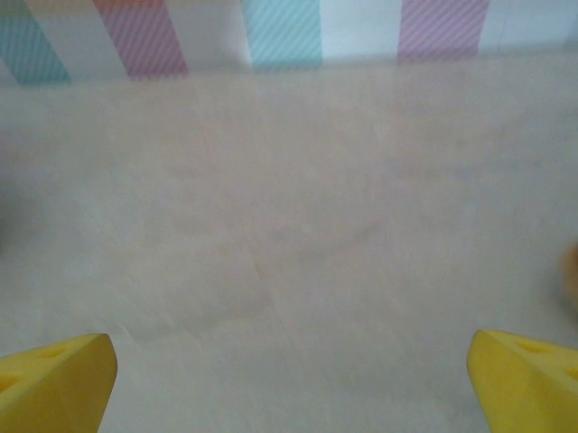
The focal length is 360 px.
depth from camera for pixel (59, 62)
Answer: Relative to the camera, pixel (59, 62) sits at a depth of 47.2 cm.
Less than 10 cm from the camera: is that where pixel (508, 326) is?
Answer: no
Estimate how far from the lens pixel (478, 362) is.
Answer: Along the camera's viewing axis, pixel (478, 362) is 8.9 cm out.
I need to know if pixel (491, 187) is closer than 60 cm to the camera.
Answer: yes
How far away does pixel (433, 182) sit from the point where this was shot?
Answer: Seen from the camera, pixel (433, 182) lies at a depth of 28.1 cm.
